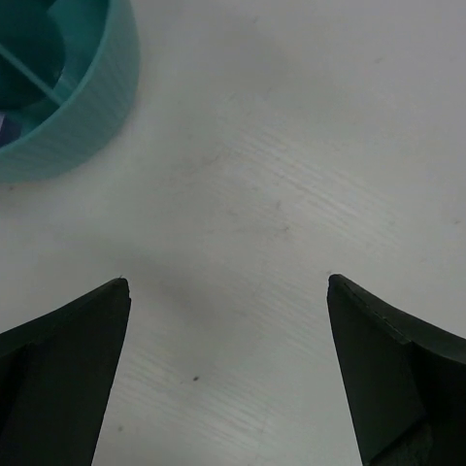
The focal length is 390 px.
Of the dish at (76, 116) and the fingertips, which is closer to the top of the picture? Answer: the dish at (76, 116)
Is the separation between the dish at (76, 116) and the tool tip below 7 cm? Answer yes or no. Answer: no
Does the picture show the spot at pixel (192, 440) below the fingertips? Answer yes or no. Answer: yes
